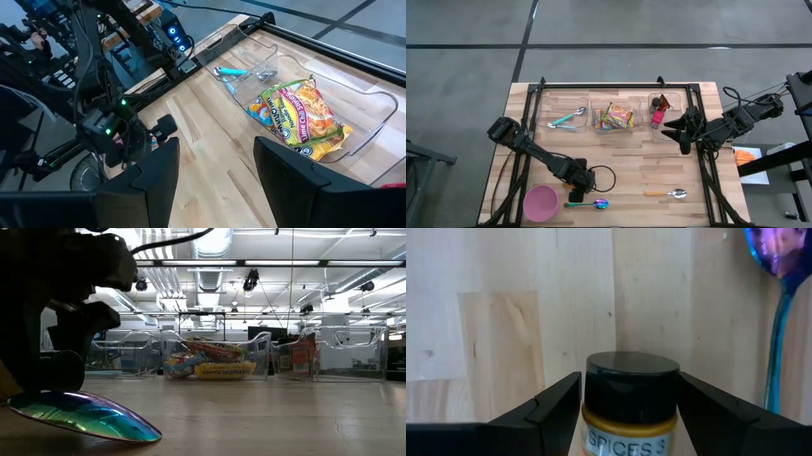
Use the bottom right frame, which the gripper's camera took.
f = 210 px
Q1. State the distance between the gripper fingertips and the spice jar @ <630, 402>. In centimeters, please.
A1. 2.9 centimeters

